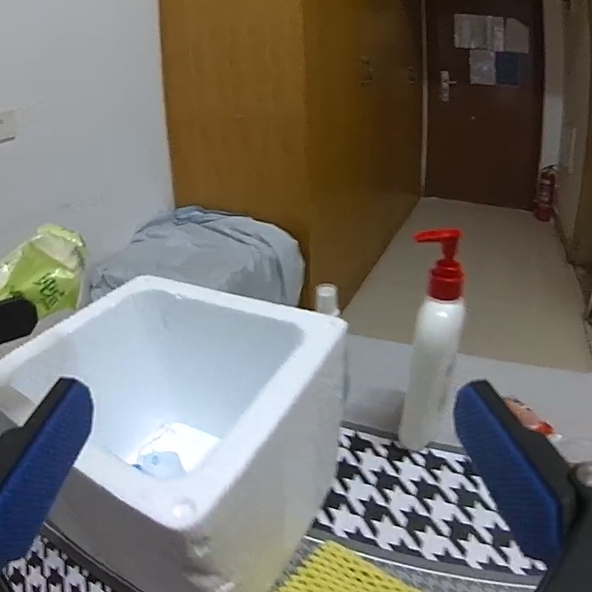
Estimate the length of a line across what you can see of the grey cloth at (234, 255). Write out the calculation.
Actual size ≈ 62.8 cm
Edges: (118, 252), (301, 258)
Size in pixels = √((301 − 118)² + (258 − 252)²) = 183 px
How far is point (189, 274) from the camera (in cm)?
125.5
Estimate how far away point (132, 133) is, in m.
1.431
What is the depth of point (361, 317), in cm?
194.2
